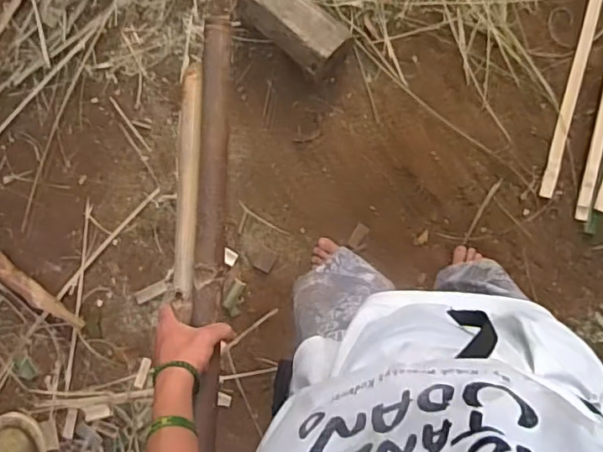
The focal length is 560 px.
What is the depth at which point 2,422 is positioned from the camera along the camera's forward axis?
1.639 metres

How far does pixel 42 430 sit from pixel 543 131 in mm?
1597

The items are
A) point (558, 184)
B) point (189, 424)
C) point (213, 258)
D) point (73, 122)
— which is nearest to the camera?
point (189, 424)

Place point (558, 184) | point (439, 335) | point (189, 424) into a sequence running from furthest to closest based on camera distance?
point (558, 184)
point (189, 424)
point (439, 335)

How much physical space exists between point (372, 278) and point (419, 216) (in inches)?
10.21

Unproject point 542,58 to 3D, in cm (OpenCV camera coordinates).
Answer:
(59.1, -41.3, 136.4)

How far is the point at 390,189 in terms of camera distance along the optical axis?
1.435m

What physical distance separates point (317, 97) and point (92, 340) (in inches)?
36.44

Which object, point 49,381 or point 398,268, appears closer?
point 398,268

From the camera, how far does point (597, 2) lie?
1.344 metres

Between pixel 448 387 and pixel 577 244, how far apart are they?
1.145 metres

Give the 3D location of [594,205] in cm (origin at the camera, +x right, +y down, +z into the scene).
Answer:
(70.9, -5.2, 136.3)

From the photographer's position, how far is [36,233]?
1579 mm

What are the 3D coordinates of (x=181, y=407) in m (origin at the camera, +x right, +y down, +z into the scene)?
(-0.137, 0.207, 0.647)

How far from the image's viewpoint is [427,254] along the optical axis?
1434mm

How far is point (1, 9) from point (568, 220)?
5.374ft

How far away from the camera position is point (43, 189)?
1573mm

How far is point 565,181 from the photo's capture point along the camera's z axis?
136.9cm

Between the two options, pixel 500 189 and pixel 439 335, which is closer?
pixel 439 335

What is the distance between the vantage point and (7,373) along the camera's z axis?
1.639 metres

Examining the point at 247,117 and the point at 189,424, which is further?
the point at 247,117

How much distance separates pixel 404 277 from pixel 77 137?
98.1cm

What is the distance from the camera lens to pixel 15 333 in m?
1.622
